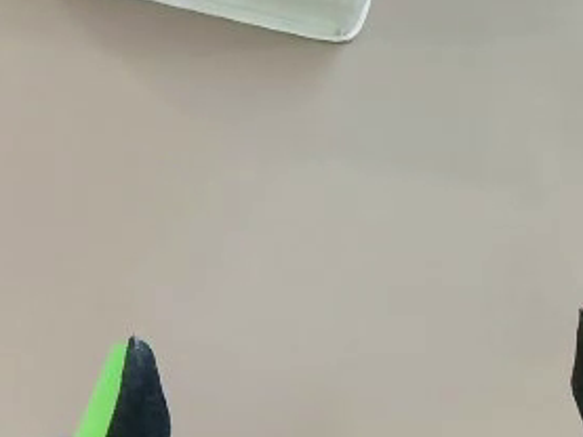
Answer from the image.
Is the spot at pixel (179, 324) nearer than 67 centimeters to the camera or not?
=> Yes.
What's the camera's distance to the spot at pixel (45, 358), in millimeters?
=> Close to 508 millimeters.
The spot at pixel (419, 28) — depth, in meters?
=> The depth is 0.586 meters.
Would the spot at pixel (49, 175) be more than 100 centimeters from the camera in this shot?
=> No.
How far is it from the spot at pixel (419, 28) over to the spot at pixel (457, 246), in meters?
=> 0.176 meters
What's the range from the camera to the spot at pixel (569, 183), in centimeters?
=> It's roughly 57.4 centimeters from the lens.
